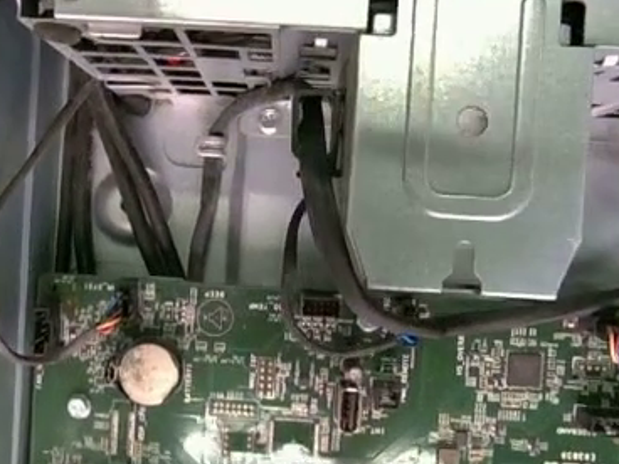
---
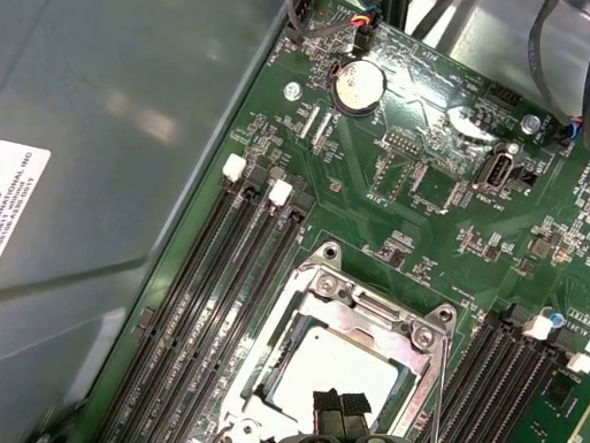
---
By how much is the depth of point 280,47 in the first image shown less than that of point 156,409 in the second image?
42mm
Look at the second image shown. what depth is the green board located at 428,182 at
191mm
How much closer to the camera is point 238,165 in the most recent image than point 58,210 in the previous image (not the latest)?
53mm
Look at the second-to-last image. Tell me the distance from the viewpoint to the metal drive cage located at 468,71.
137mm
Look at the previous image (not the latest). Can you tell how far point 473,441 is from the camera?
223mm
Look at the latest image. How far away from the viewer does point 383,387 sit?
184mm
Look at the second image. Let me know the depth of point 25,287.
113mm
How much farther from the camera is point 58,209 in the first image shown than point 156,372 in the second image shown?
34mm
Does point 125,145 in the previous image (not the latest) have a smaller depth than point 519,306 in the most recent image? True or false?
false
